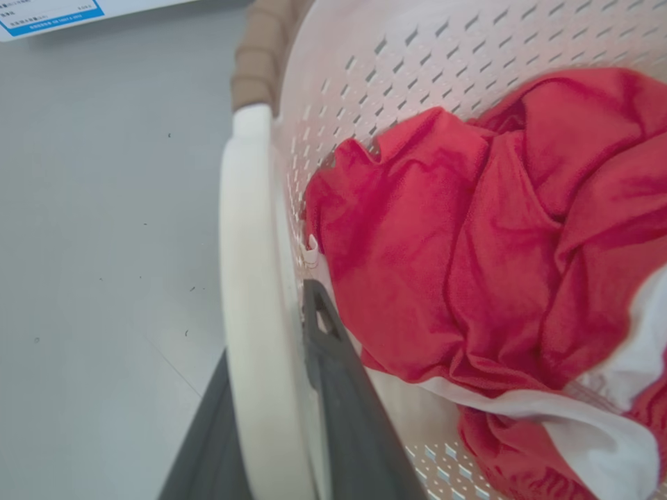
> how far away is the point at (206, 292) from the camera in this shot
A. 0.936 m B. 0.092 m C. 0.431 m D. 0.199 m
D.
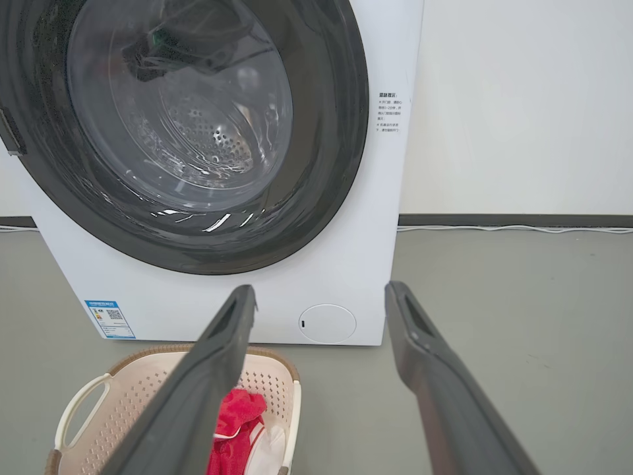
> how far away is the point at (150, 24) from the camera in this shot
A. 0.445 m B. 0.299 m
A.
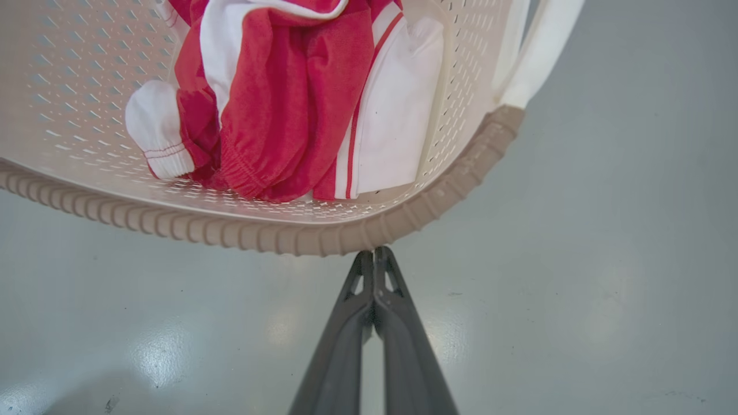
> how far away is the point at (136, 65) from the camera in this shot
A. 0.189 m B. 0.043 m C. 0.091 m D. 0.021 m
A.
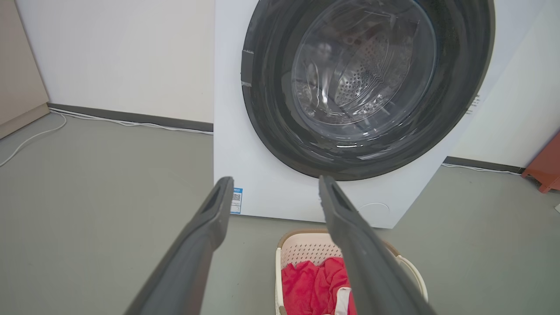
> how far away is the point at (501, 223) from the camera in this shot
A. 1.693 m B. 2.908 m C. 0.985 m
C.
